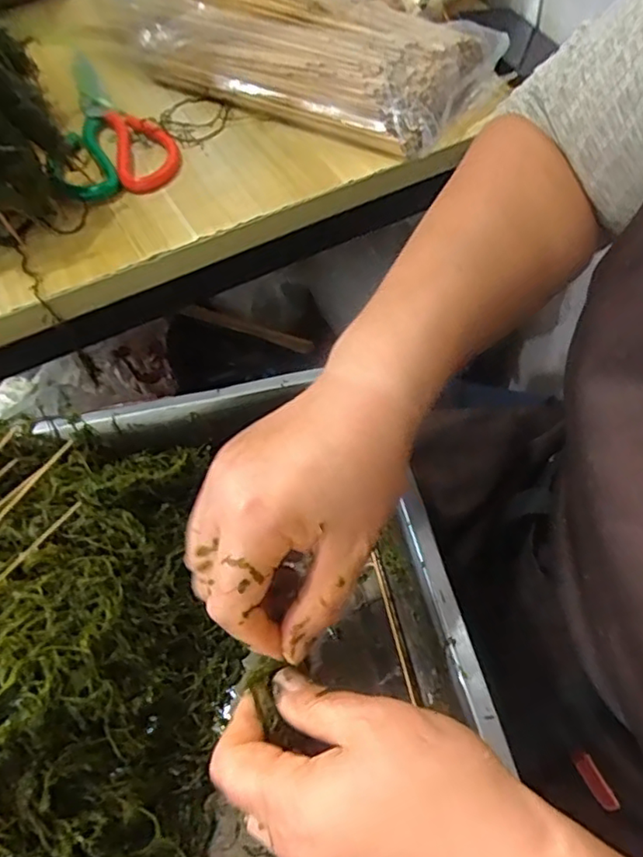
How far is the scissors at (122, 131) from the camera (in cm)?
55.7
